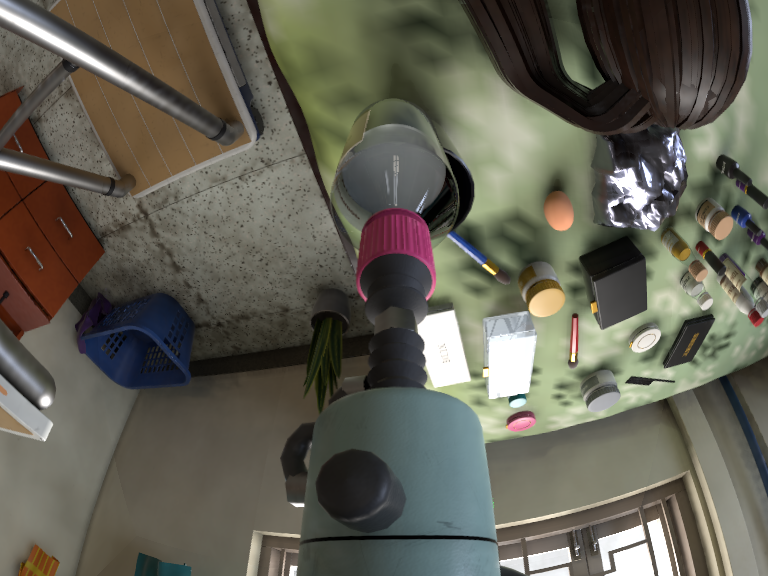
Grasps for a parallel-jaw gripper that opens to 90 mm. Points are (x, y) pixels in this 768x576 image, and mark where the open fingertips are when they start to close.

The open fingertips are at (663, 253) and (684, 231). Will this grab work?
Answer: Yes

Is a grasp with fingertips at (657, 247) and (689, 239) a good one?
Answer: Yes

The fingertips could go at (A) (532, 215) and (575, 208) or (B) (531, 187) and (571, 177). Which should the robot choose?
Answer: A

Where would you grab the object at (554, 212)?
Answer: [[534, 210], [573, 200]]

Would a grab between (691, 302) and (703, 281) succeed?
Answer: Yes

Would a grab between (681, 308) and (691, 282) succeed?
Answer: No

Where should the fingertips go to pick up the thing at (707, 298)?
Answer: [[689, 301], [707, 283]]

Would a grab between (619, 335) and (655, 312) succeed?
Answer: No

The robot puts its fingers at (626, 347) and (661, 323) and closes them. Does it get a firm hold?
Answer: Yes

